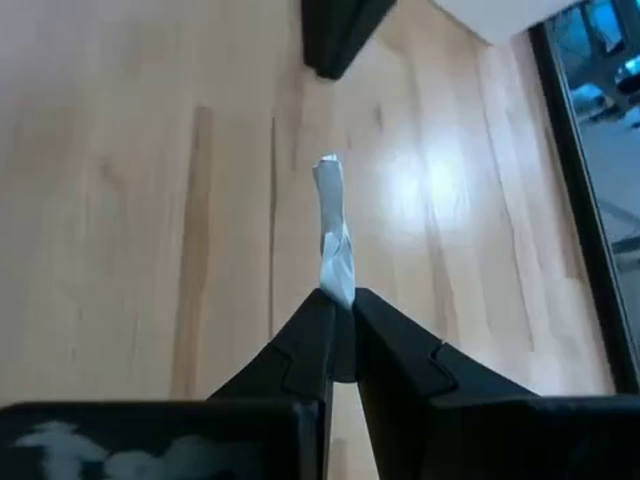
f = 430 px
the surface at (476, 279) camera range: 12.3 inches
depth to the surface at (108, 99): 7.2 inches
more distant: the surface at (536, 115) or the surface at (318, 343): The surface at (536, 115)
